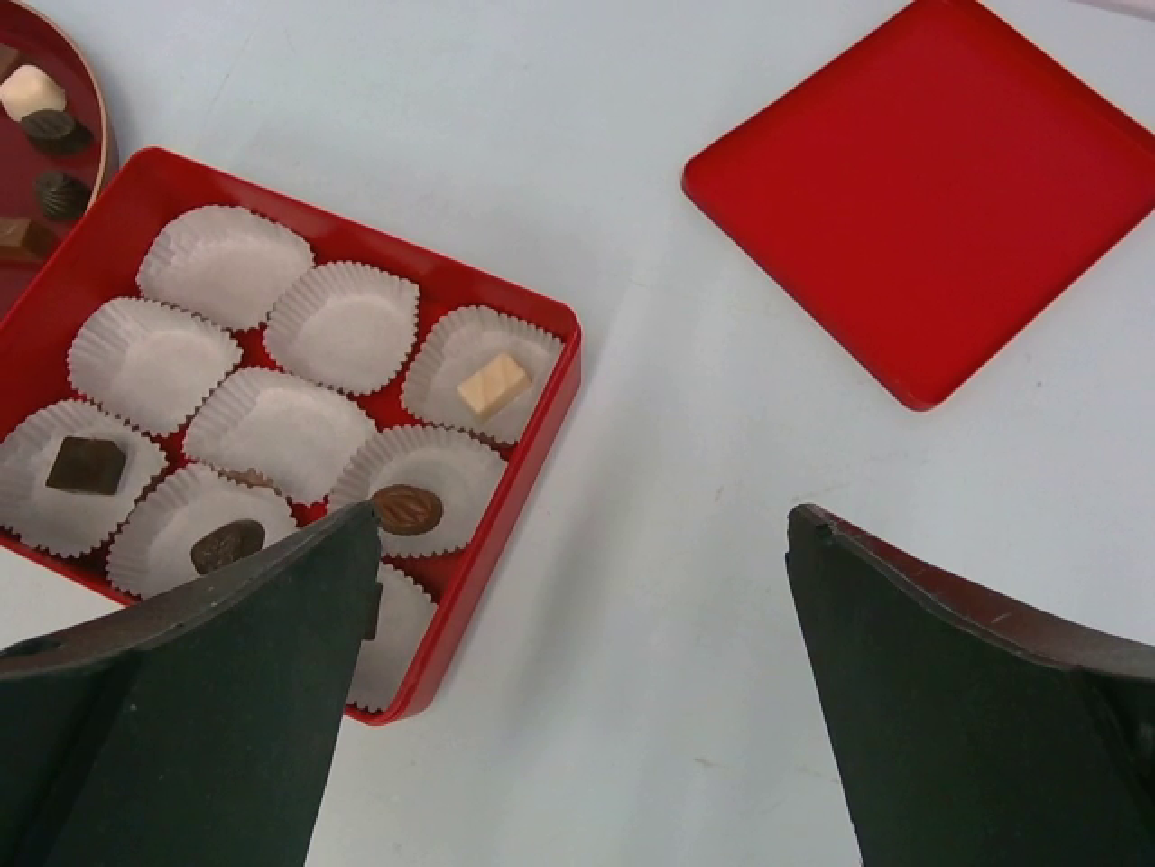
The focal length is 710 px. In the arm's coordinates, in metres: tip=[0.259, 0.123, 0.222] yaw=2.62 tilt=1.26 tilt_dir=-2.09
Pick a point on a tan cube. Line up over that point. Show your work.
Tan cube: at (491, 389)
Going straight down, the gripper lands at: (587, 628)
Gap right in the image ≈ -0.048 m
Gap up in the image ≈ 0.116 m
Image right, in the arm's axes = (cos(yaw), sin(yaw)) = (cos(2.62), sin(2.62)) = (-0.867, 0.498)
Image up, in the arm's axes = (-sin(yaw), cos(yaw)) = (-0.498, -0.867)
Move = gap right * image right + gap up * image up = -0.048 * (-0.867, 0.498) + 0.116 * (-0.498, -0.867) = (-0.016, -0.124) m
Target = tip + move = (0.259, 0.123) + (-0.016, -0.124) = (0.243, -0.001) m
Length of the move = sqrt((-0.016)^2 + (-0.124)^2) = 0.125 m
Lined up before moving (within 0.02 m)? 0.125 >= 0.02, so no
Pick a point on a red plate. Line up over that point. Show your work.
Red plate: at (941, 179)
Going straight down, the gripper lands at: (587, 628)
Gap right in the image ≈ 0.215 m
Gap up in the image ≈ 0.262 m
Image right, in the arm's axes = (cos(yaw), sin(yaw)) = (cos(2.62), sin(2.62)) = (-0.867, 0.498)
Image up, in the arm's axes = (-sin(yaw), cos(yaw)) = (-0.498, -0.867)
Move = gap right * image right + gap up * image up = 0.215 * (-0.867, 0.498) + 0.262 * (-0.498, -0.867) = (-0.317, -0.120) m
Target = tip + move = (0.259, 0.123) + (-0.317, -0.120) = (-0.058, 0.003) m
Length of the move = sqrt((-0.317)^2 + (-0.120)^2) = 0.339 m
Lined up before moving (within 0.02 m)? 0.339 >= 0.02, so no
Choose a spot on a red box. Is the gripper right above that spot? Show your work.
Red box: at (157, 185)
Going straight down, the gripper lands at: (587, 628)
Gap right in the image ≈ -0.226 m
Gap up in the image ≈ 0.218 m
Image right, in the arm's axes = (cos(yaw), sin(yaw)) = (cos(2.62), sin(2.62)) = (-0.867, 0.498)
Image up, in the arm's axes = (-sin(yaw), cos(yaw)) = (-0.498, -0.867)
Move = gap right * image right + gap up * image up = -0.226 * (-0.867, 0.498) + 0.218 * (-0.498, -0.867) = (0.087, -0.302) m
Target = tip + move = (0.259, 0.123) + (0.087, -0.302) = (0.346, -0.179) m
Length of the move = sqrt(0.087^2 + (-0.302)^2) = 0.314 m
Lined up (within 0.02 m)? 0.314 >= 0.02, so no
